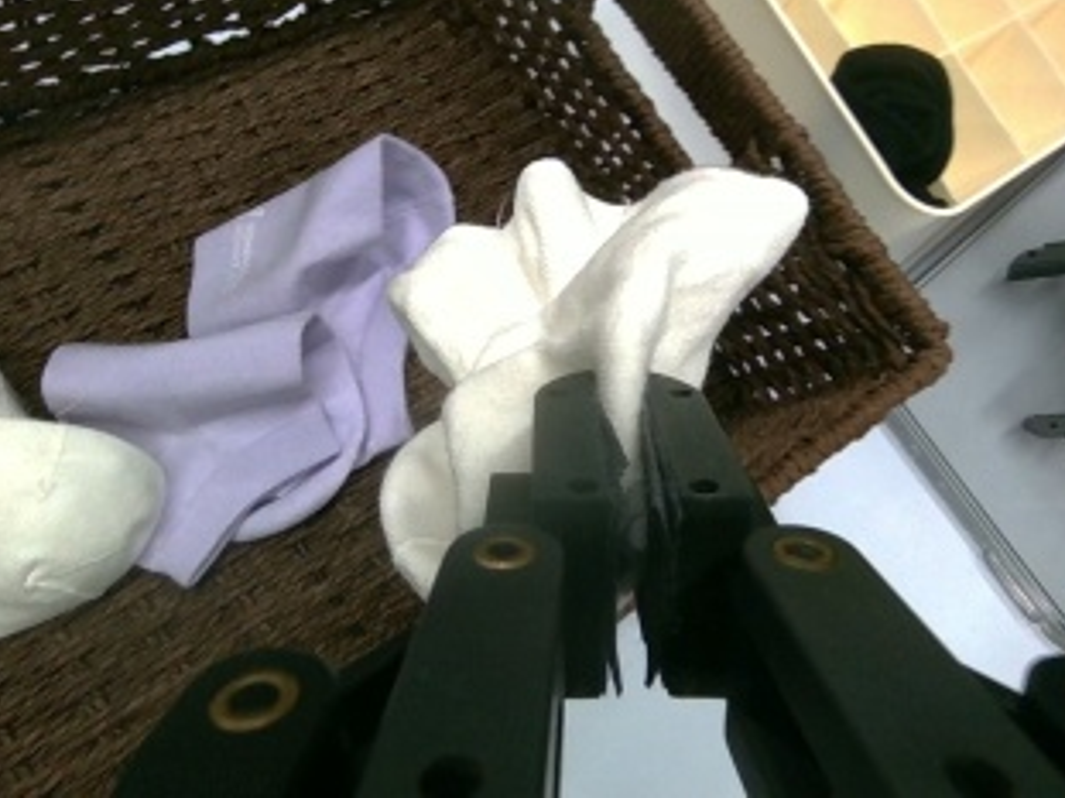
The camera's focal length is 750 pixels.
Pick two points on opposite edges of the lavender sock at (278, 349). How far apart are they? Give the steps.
Real size ≈ 10.8 cm
Edges: (209, 231), (352, 473)
Size in the image = √((352 − 209)² + (473 − 231)²) = 281 px
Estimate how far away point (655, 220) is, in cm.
12.6
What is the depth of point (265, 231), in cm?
27.7
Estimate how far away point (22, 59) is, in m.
0.262
